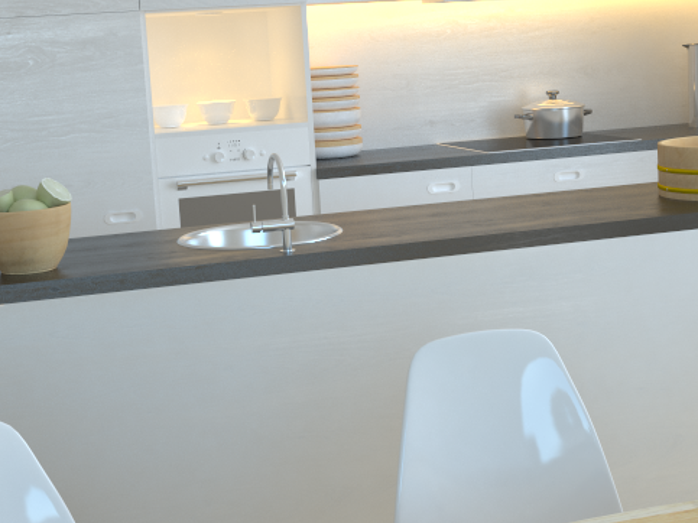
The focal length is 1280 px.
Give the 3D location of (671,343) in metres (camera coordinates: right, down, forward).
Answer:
(0.78, 0.20, 3.11)

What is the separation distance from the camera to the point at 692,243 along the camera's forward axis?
10.1 feet

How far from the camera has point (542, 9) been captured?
5442mm

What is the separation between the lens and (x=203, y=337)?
2776 millimetres

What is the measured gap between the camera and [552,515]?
221 centimetres

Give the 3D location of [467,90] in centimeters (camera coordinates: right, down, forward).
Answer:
(50, -73, 540)

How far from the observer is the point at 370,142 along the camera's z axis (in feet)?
17.4

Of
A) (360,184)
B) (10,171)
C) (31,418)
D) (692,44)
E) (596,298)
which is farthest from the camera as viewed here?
(692,44)

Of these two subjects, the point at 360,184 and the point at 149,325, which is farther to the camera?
the point at 360,184

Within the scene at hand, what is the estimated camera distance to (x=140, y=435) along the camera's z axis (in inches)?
109

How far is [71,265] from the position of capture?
9.32 feet

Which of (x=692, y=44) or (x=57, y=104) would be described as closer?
(x=57, y=104)

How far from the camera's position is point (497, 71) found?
543 cm

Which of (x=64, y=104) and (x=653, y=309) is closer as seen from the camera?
(x=653, y=309)

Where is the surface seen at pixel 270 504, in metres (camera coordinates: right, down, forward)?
(-0.18, 0.54, 2.88)

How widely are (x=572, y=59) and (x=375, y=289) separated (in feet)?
9.69

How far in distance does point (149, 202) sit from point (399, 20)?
143cm

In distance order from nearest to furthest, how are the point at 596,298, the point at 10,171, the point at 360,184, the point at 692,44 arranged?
the point at 596,298 → the point at 10,171 → the point at 360,184 → the point at 692,44

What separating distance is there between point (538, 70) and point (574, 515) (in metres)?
3.53

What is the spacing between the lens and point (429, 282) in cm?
291

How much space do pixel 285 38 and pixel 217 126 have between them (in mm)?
449

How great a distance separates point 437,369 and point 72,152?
2.54 meters

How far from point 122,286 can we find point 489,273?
2.75 feet
